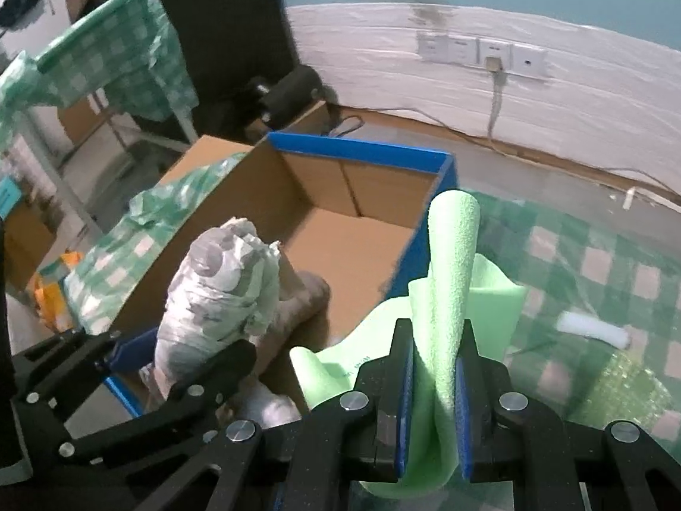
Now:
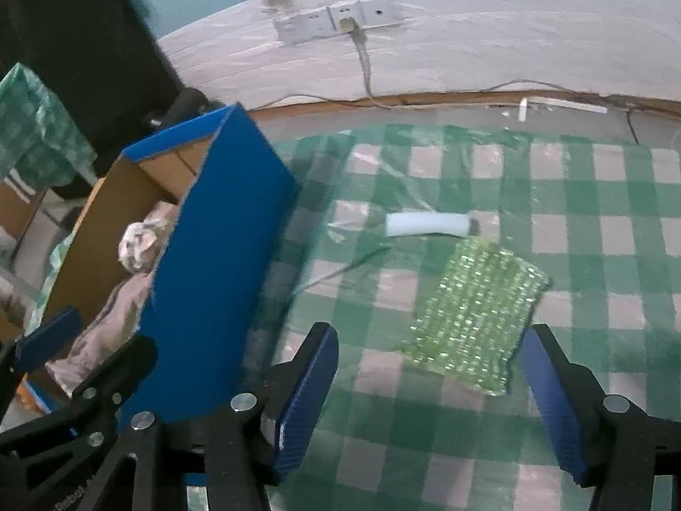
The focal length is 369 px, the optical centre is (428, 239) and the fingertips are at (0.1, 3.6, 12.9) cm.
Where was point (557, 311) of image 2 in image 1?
[670, 427]
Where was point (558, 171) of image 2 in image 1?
out of view
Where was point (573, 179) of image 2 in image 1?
out of view
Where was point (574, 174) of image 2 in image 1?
out of view
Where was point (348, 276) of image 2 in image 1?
[518, 360]
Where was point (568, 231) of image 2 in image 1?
out of view
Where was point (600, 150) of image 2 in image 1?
out of view
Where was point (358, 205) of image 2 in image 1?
[534, 291]
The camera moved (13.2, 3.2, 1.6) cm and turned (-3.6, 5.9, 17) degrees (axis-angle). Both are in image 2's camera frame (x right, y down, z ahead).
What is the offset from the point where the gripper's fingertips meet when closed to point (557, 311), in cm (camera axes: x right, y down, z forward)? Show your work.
Match in image 1: (670, 427)
Lens distortion: too large to triangulate
Estimated depth ≈ 26.4 cm
Right of the camera ≈ 9.8 cm
Down from the camera ≈ 5.4 cm
From the fingertips = (right, down, depth) − fingertips = (9.8, 5.4, 26.4) − (0.1, 3.6, 12.9) = (9.7, 1.8, 13.5) cm
Between the fingers? no
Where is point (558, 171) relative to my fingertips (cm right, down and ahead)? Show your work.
Match in image 1: out of view, so can't triangulate
Estimated depth ≈ 31.4 cm
Right of the camera ≈ 11.7 cm
Down from the camera ≈ -6.1 cm
From the fingertips = (right, down, depth) − fingertips = (11.7, -6.1, 31.4) − (0.1, 3.6, 12.9) = (11.6, -9.7, 18.5) cm
Between the fingers? no
